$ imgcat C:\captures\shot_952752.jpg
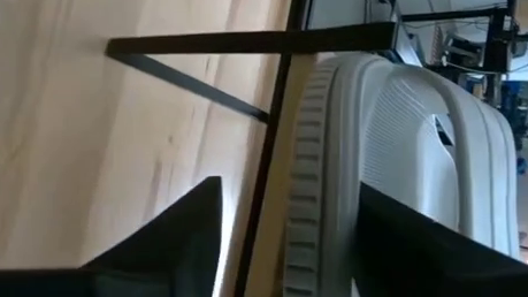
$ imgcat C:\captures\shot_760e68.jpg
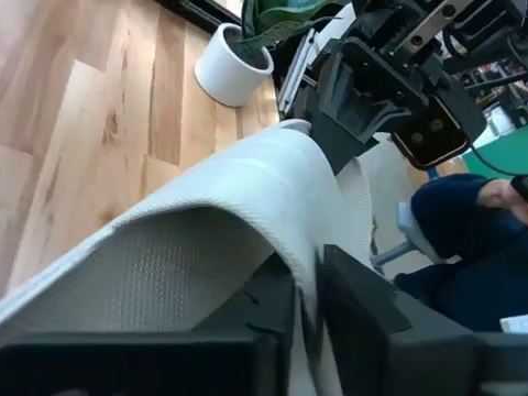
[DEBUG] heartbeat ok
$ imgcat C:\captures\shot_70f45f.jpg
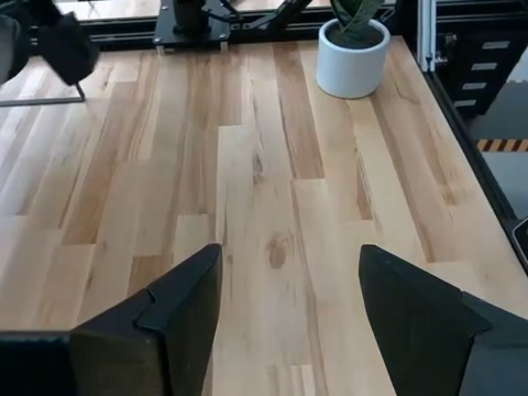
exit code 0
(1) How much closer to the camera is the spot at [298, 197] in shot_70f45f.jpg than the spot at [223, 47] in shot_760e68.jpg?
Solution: 2.7 in
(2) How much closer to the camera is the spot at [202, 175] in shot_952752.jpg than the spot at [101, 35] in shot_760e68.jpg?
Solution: 5.2 in
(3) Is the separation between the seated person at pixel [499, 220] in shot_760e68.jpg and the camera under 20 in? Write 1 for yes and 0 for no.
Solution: 0
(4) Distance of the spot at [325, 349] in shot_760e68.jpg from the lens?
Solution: Roughly 3.8 in
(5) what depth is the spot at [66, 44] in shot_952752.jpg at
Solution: Roughly 8.3 in
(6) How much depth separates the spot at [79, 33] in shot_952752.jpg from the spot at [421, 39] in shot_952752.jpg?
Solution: Roughly 139.2 in
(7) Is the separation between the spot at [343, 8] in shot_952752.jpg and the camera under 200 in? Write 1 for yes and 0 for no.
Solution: 1
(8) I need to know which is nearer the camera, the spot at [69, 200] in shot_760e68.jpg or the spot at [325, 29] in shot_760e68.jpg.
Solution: The spot at [69, 200] in shot_760e68.jpg
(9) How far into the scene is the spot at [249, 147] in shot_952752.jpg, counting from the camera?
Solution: Roughly 15.0 in
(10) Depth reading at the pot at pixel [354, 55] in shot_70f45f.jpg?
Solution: Roughly 18.3 in
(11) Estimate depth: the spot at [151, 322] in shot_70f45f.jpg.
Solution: Roughly 2.4 in
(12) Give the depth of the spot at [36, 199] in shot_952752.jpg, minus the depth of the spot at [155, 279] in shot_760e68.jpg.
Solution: 3.1 in
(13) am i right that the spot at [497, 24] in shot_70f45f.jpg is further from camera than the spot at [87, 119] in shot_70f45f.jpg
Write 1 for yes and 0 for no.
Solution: 1
